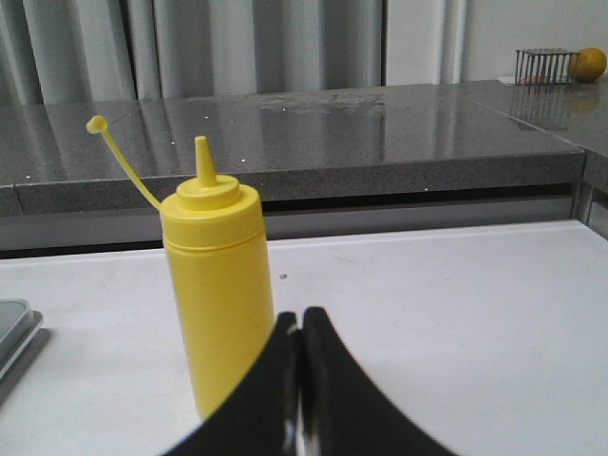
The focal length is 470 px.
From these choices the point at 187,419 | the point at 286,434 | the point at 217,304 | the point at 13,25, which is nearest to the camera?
the point at 286,434

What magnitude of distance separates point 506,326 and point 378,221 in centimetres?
22.5

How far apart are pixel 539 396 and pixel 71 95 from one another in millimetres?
1165

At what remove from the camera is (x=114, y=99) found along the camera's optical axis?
1127 millimetres

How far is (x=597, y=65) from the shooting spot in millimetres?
1005

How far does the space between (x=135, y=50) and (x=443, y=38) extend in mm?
715

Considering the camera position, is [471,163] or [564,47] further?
[564,47]

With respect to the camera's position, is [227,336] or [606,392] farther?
[606,392]

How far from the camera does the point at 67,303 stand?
0.494 m

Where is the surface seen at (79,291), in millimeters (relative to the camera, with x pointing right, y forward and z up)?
(-242, 515, -81)

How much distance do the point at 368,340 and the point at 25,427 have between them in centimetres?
27.2

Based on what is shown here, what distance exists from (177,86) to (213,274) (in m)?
0.956

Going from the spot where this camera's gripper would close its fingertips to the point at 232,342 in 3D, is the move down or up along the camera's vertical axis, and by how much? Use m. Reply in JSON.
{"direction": "down", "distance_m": 0.047}

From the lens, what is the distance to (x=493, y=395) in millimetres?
347

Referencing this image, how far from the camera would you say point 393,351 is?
39.8 centimetres

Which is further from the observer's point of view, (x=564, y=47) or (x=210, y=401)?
(x=564, y=47)

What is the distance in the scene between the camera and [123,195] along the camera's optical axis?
0.564 meters

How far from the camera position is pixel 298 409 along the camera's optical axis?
0.253ft

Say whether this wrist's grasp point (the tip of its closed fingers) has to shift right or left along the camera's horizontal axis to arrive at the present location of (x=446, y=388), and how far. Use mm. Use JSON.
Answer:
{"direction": "right", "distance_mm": 107}

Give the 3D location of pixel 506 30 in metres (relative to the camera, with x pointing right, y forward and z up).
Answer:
(0.483, 1.108, 0.437)

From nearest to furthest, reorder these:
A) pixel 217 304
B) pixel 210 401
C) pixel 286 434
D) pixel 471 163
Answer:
pixel 286 434 → pixel 217 304 → pixel 210 401 → pixel 471 163

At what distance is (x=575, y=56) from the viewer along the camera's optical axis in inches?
40.19

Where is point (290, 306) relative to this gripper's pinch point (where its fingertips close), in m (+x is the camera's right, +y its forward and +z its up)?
(-0.014, 0.352, -0.057)

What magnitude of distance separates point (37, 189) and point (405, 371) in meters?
0.459

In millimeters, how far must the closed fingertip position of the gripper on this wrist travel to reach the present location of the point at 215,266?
166

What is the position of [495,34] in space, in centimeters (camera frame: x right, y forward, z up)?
(45.7, 111.1, 42.9)

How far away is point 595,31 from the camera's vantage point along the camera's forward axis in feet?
3.647
